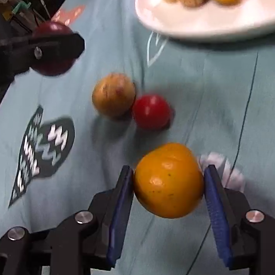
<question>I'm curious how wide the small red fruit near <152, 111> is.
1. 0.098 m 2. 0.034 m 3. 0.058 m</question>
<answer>2</answer>
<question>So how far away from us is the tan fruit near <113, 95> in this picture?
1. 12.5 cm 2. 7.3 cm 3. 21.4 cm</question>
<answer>3</answer>
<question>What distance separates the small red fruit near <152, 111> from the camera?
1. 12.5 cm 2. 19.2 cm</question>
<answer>2</answer>
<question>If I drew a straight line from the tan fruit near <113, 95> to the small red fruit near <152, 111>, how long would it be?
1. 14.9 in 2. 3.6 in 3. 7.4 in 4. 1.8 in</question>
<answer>4</answer>
